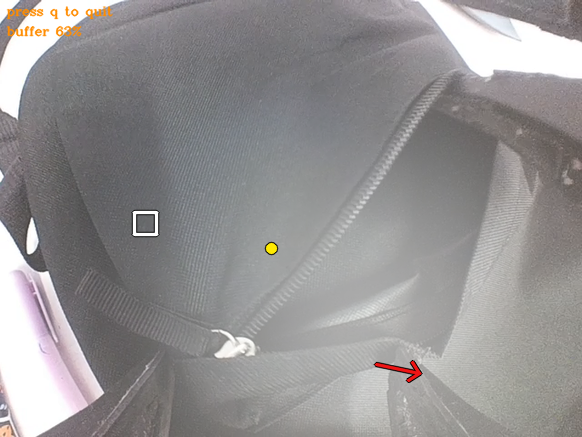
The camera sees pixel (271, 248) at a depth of 10.6 centimetres.
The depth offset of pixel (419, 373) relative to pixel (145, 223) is -2.3 centimetres.
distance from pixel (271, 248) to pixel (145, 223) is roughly 4.6 centimetres
